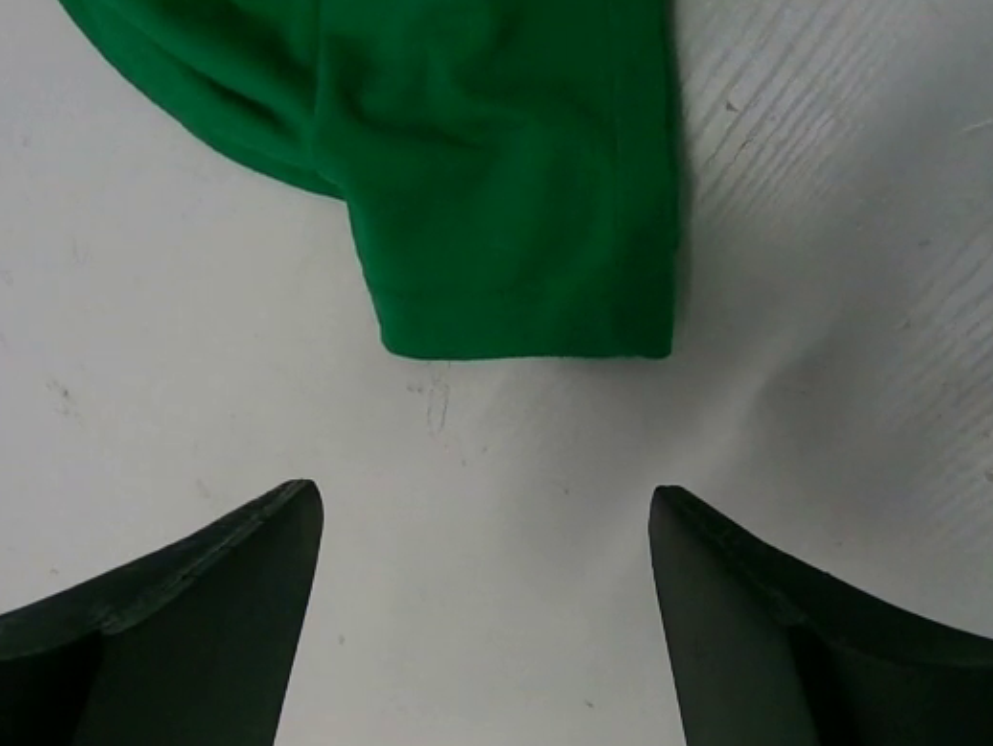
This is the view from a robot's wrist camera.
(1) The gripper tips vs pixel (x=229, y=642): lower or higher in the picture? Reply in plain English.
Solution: In the picture, the gripper tips appear higher than pixel (x=229, y=642).
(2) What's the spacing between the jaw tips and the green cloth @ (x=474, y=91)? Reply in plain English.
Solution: 88 millimeters.
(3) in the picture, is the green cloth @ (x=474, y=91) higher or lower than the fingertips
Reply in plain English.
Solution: The green cloth @ (x=474, y=91) is higher in the picture.
